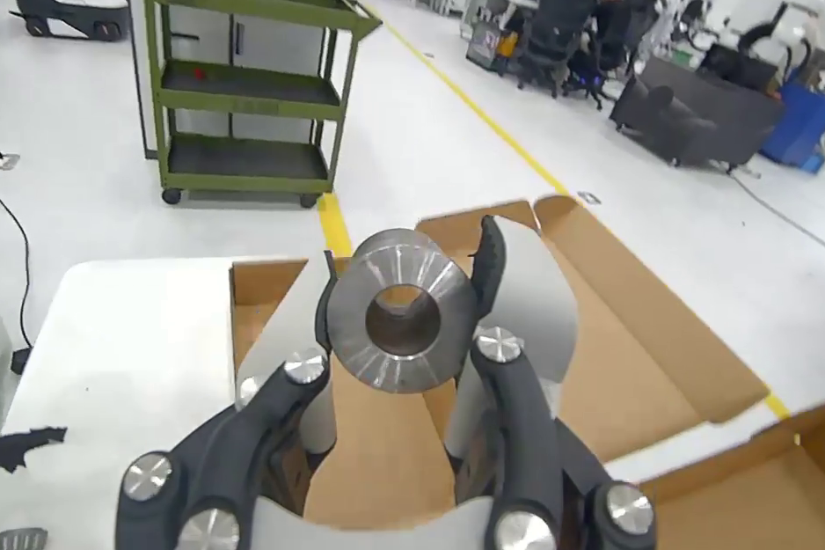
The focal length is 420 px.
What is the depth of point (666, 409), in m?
0.39
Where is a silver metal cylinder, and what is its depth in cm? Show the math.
Location: (402, 314)
Opposite edges: (364, 382), (442, 252)
Size in the image = √((442 - 364)² + (382 - 252)²) = 152 px
Real size ≈ 4.0 cm
Depth = focal length · real size / size in the image = 420 · 4.0 / 152 = 11.1 cm
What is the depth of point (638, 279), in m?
0.47
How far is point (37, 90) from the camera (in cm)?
206.7
